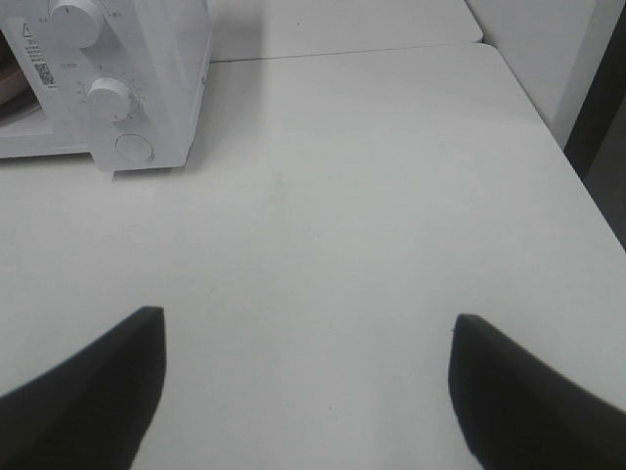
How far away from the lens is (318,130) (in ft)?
1.90

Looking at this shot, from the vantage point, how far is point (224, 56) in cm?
71.7

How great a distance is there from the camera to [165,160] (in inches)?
20.41

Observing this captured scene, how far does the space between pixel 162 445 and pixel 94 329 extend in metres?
0.12

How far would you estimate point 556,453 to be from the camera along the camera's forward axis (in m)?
0.08

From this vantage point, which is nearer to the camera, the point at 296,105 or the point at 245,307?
the point at 245,307

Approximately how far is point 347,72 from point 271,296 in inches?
14.53

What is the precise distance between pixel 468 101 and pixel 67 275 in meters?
0.48

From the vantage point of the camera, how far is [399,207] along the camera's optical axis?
0.48m

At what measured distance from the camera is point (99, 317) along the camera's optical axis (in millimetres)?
416

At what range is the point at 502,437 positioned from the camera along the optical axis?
10.4 centimetres

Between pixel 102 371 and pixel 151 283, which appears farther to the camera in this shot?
pixel 151 283

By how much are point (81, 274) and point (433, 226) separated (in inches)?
12.94

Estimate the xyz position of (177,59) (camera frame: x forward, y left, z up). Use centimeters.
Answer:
(51.6, 14.2, 16.5)

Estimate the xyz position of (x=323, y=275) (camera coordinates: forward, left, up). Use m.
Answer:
(0.432, -0.009, -0.052)

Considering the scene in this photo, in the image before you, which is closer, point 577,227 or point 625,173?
point 577,227

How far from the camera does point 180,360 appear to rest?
0.38 metres

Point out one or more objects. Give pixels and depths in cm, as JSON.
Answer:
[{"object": "white microwave", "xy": [161, 50], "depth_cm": 46.4}]
